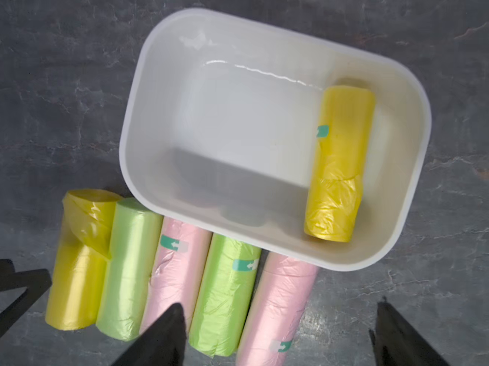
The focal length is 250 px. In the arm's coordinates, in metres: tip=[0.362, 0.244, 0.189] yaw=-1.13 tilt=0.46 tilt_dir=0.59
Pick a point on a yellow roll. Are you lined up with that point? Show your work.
Yellow roll: at (338, 177)
Going straight down, the gripper lands at: (287, 239)
Offset right in the image ≈ 0.044 m
Offset up in the image ≈ 0.051 m
Image right, in the arm's axes = (cos(yaw), sin(yaw)) = (cos(-1.13), sin(-1.13)) = (0.427, -0.904)
Image up, in the arm's axes = (-sin(yaw), cos(yaw)) = (0.904, 0.427)
Move = offset right * image right + offset up * image up = 0.044 * (0.427, -0.904) + 0.051 * (0.904, 0.427) = (0.065, -0.018) m
New position = tip + move = (0.362, 0.244) + (0.065, -0.018) = (0.427, 0.226) m
Length of the move = sqrt(0.065^2 + (-0.018)^2) = 0.067 m
Lined up (within 0.02 m)? 0.067 >= 0.02, so no
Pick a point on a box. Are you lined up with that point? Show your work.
Box: at (167, 58)
Going straight down, the gripper lands at: (287, 239)
Offset right in the image ≈ -0.115 m
Offset up in the image ≈ 0.155 m
Image right, in the arm's axes = (cos(yaw), sin(yaw)) = (cos(-1.13), sin(-1.13)) = (0.427, -0.904)
Image up, in the arm's axes = (-sin(yaw), cos(yaw)) = (0.904, 0.427)
Move = offset right * image right + offset up * image up = -0.115 * (0.427, -0.904) + 0.155 * (0.904, 0.427) = (0.091, 0.170) m
New position = tip + move = (0.362, 0.244) + (0.091, 0.170) = (0.453, 0.414) m
Length of the move = sqrt(0.091^2 + 0.170^2) = 0.193 m
Lined up (within 0.02 m)? 0.193 >= 0.02, so no
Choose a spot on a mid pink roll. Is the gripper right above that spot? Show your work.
Mid pink roll: at (171, 288)
Going straight down, the gripper lands at: (287, 239)
Offset right in the image ≈ -0.112 m
Offset up in the image ≈ -0.051 m
Image right, in the arm's axes = (cos(yaw), sin(yaw)) = (cos(-1.13), sin(-1.13)) = (0.427, -0.904)
Image up, in the arm's axes = (-sin(yaw), cos(yaw)) = (0.904, 0.427)
Move = offset right * image right + offset up * image up = -0.112 * (0.427, -0.904) + (-0.051) * (0.904, 0.427) = (-0.094, 0.079) m
New position = tip + move = (0.362, 0.244) + (-0.094, 0.079) = (0.268, 0.323) m
Length of the move = sqrt((-0.094)^2 + 0.079^2) = 0.123 m
Lined up (within 0.02 m)? 0.123 >= 0.02, so no
